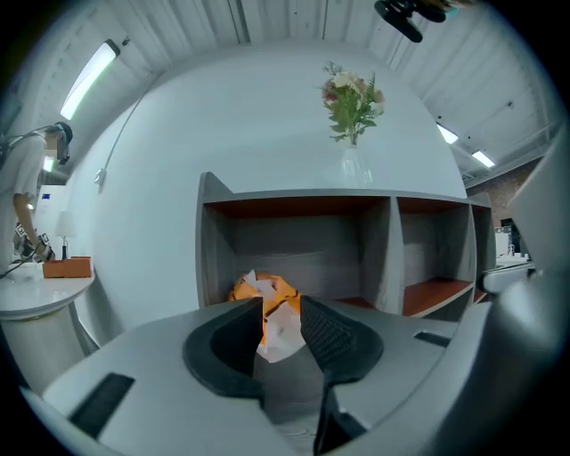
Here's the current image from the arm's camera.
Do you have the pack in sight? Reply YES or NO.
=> YES
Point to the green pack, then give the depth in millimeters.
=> not in frame
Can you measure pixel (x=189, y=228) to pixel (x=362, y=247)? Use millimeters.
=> 448
